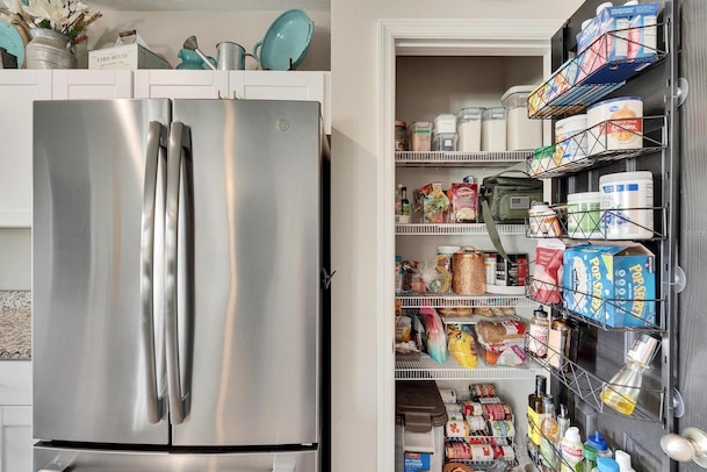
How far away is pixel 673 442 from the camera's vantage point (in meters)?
0.67

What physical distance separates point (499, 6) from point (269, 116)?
96 cm

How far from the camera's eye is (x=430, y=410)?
4.60ft

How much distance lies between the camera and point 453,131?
1.40 metres

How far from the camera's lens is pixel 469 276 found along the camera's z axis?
4.65 ft

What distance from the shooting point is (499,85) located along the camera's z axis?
5.49 ft

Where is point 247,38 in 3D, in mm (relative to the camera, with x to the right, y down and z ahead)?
(-546, -1016, 1706)

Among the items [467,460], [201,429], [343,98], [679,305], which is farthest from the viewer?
[467,460]

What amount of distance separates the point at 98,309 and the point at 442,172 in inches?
57.2

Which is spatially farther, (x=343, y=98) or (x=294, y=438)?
(x=343, y=98)

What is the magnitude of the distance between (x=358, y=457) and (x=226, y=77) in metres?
1.55

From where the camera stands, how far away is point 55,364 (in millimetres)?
944

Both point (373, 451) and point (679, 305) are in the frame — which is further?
point (373, 451)

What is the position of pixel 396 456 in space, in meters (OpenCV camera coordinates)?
(0.17, 0.89, 1.36)

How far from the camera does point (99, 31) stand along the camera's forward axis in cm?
168

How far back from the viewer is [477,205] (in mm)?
1427

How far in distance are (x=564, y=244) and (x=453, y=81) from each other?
105 cm

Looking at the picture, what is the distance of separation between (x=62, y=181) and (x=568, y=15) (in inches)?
69.3

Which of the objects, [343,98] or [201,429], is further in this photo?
[343,98]

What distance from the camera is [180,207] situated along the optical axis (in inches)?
35.6

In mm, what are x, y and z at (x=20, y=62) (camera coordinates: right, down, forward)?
(-1499, -781, 1486)

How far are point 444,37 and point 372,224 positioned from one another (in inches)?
29.1

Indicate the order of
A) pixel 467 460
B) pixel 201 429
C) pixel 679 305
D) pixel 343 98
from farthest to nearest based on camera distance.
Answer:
pixel 467 460 > pixel 343 98 > pixel 201 429 > pixel 679 305
